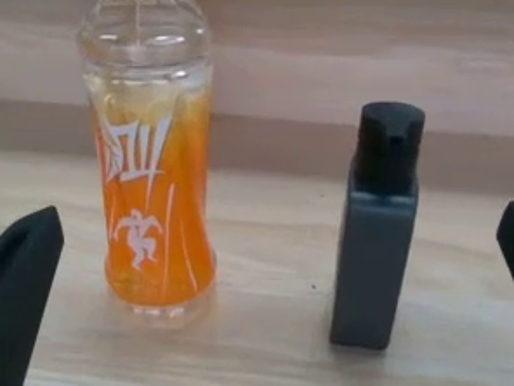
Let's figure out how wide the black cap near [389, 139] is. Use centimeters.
To grasp the black cap near [389, 139], the gripper must open about 2.6 centimeters.
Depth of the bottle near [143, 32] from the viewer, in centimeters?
In this image, the depth of the bottle near [143, 32] is roughly 25.0 centimeters.
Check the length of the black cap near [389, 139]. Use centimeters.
The actual length of the black cap near [389, 139] is close to 4.2 centimeters.
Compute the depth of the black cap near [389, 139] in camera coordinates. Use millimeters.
The black cap near [389, 139] has a depth from the camera of 248 millimeters.
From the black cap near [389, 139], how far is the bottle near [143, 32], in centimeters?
The black cap near [389, 139] and the bottle near [143, 32] sit about 11.8 centimeters from each other.
